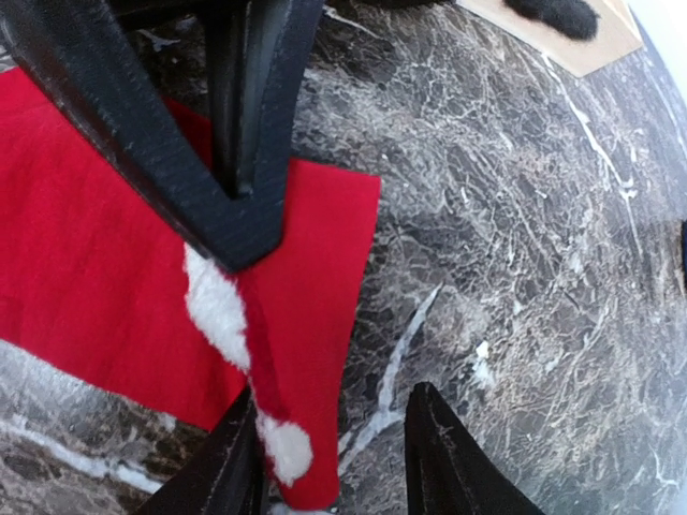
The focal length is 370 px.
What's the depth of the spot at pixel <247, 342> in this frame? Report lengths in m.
0.086 metres.
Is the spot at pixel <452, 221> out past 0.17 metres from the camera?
No.
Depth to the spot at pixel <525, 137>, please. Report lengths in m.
0.148 metres.
